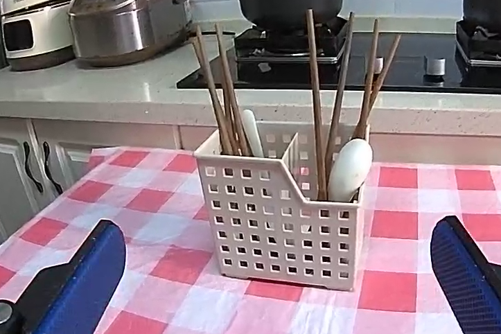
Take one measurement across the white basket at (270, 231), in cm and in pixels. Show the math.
Actual size: about 14.4 cm
Edge pixels: (204, 193), (363, 212)
Size in pixels = sqrt((363 - 204)^2 + (212 - 193)^2) = 160 px
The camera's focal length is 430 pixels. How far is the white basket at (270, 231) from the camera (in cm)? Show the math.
Distance from the camera = focal length * actual size / size in pixels = 430 * 14.4 / 160 = 38.7 cm
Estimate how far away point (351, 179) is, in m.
0.369
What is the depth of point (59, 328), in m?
0.075
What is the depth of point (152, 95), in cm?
73.1
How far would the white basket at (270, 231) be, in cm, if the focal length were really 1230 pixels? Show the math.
Distance from the camera = focal length * actual size / size in pixels = 1230 * 14.4 / 160 = 110.7 cm
